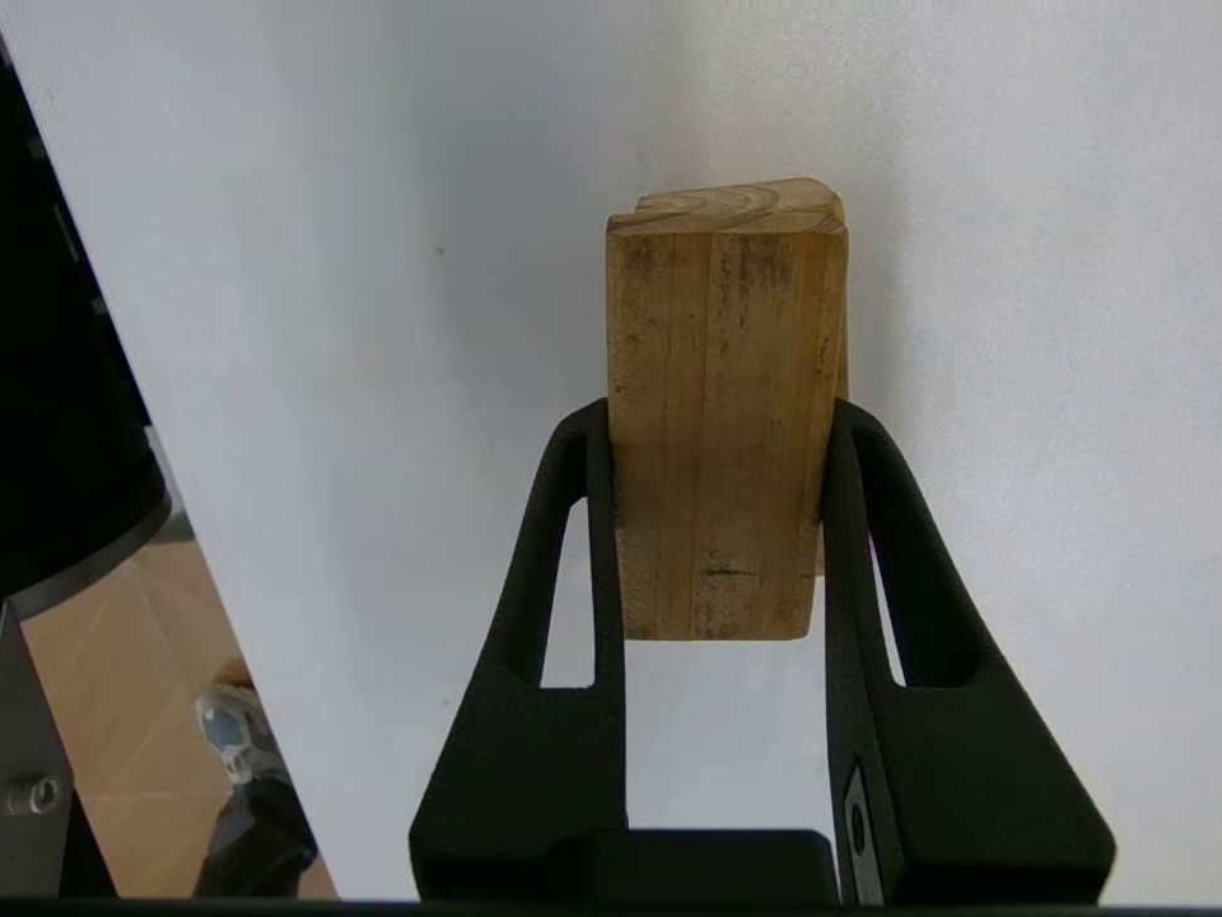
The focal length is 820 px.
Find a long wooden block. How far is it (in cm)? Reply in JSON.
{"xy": [727, 256], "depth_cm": 10.7}
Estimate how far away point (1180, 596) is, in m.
0.187
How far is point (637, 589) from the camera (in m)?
0.128
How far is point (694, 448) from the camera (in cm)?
11.8
